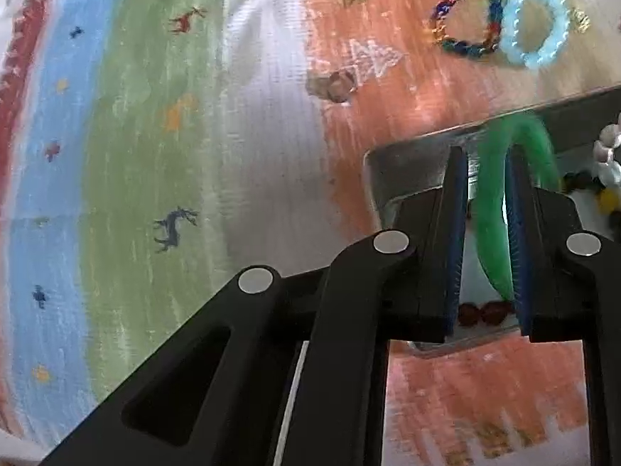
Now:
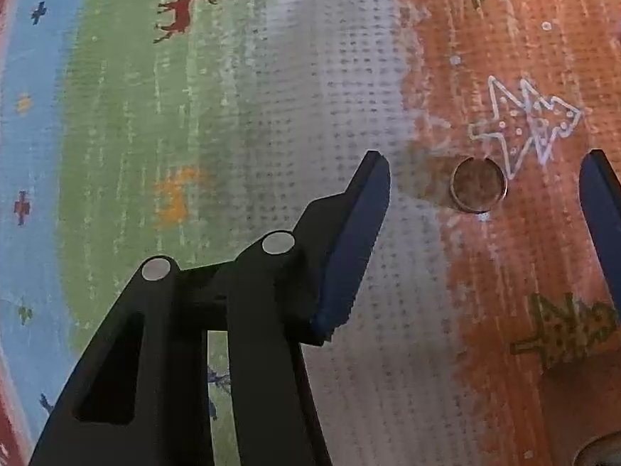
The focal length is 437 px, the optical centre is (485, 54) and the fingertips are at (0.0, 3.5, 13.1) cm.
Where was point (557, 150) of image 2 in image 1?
[387, 72]
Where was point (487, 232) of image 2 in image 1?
[346, 112]
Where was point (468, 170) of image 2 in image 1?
[337, 82]
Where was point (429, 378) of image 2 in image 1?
[312, 197]
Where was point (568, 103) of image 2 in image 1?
[395, 50]
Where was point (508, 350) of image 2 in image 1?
[357, 177]
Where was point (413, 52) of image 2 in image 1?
[311, 31]
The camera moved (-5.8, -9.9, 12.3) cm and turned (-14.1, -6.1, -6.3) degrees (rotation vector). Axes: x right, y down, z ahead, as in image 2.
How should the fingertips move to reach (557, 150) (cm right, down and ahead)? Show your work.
Match in image 1: (387, 72)
Lens distortion: small
With the camera's turn undone = (387, 72) rotated by (14.1, 6.1, 6.3) degrees = (438, -45)
Shift in y = -45 - 150 = -195 px
Pixels from centre = -45 - 54 = -99 px
Depth = (focal length * move down - pixels from centre * move ahead) / shift = (437 * (-9.9) - (-99) * 12.3) / (-195) = (-4326.3 - (-1217.7)) / (-195) = -3108.6 / (-195) = 15.9 cm
Right of the camera = (x - centre x) * depth / focal length = (557 - 485) * 15.9 / 437 = 2.6 cm
Down from the camera = (y - centre y) * depth / focal length = (150 - 54) * 15.9 / 437 = 3.5 cm
Offset = (right, down, depth) - fingertips = (2.6, 3.5, 15.9) - (0.0, 3.5, 13.1) = (2.6, 0.0, 2.8) cm
Would the fingertips close on that exact spot? no
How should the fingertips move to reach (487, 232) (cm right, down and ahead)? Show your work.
Match in image 1: (346, 112)
Lens distortion: small
With the camera's turn undone = (346, 112) rotated by (14.1, 6.1, 6.3) degrees = (396, -9)
Shift in y = -9 - 232 = -241 px
Pixels from centre = -9 - 54 = -63 px
Depth = (focal length * move down - pixels from centre * move ahead) / shift = (437 * (-9.9) - (-63) * 12.3) / (-241) = (-4326.3 - (-774.9)) / (-241) = -3551.4 / (-241) = 14.7 cm
Right of the camera ~ 0.1 cm
Down from the camera ~ 6.4 cm
Offset = (right, down, depth) - fingertips = (0.1, 6.4, 14.7) - (0.0, 3.5, 13.1) = (0.1, 2.9, 1.6) cm
Would the fingertips close on that exact spot? no
